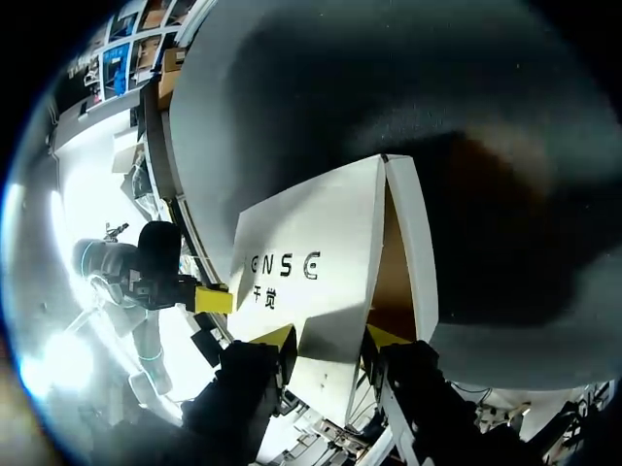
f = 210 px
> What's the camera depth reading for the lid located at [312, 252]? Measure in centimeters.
12.6cm
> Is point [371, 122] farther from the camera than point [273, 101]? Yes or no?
No
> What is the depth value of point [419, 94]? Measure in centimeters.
9.4cm
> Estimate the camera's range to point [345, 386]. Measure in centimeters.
9.4cm
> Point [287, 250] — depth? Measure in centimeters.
14.6cm
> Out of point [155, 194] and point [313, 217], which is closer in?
Point [313, 217]
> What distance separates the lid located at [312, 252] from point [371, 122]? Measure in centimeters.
10.3cm
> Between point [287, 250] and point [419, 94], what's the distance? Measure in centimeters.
14.4cm
